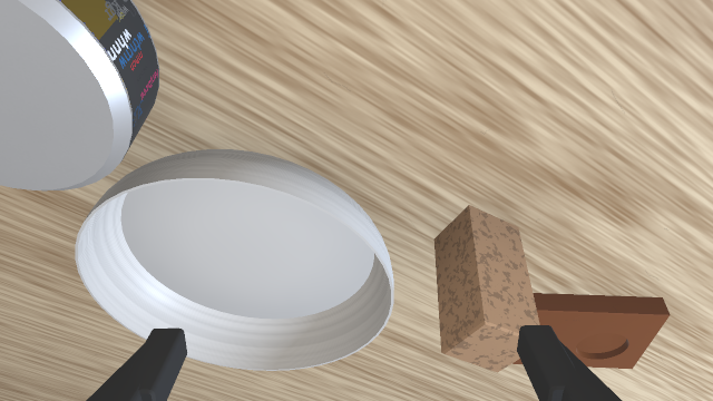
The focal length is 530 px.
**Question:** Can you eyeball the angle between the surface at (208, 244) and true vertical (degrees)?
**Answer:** 90

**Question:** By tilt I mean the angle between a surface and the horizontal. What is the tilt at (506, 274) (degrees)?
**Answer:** 90

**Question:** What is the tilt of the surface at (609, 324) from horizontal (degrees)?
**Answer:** 0

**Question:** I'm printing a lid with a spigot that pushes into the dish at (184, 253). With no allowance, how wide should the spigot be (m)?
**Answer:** 0.13

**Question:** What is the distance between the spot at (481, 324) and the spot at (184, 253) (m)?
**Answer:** 0.15

